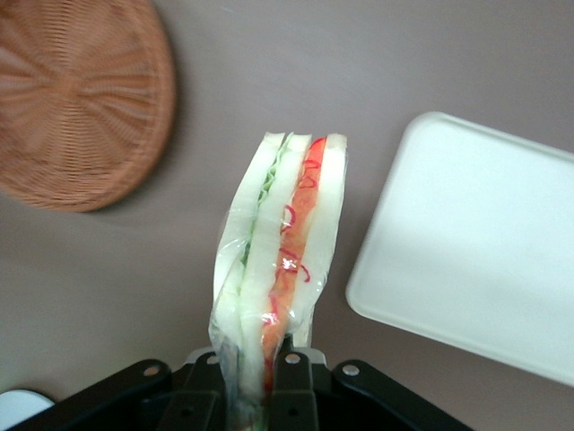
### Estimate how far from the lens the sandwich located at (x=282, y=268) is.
around 14.6 centimeters

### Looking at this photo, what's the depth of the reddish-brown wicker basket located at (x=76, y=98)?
around 42.1 centimeters

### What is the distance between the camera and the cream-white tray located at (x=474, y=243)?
around 42.3 centimeters

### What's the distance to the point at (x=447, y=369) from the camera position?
around 47.0 centimeters

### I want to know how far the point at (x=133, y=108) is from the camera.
around 41.5 centimeters

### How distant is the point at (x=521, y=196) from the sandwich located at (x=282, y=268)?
around 38.1 centimeters

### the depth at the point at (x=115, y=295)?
around 50.1 centimeters

